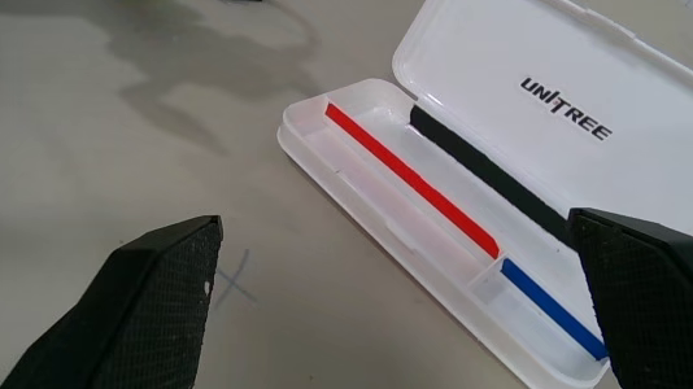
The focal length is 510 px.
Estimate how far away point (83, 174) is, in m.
0.23
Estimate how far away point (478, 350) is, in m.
0.21
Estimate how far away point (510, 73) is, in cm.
26.9
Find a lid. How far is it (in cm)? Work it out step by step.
Location: (592, 118)
Edge pixels: (538, 194), (634, 35)
Apparent span = sqrt((634 - 538)^2 + (194 - 35)^2) = 186 px
Real span ≈ 8.6 cm
Distance = focal length * real span / apparent span = 510 * 8.6 / 186 = 23.6 cm
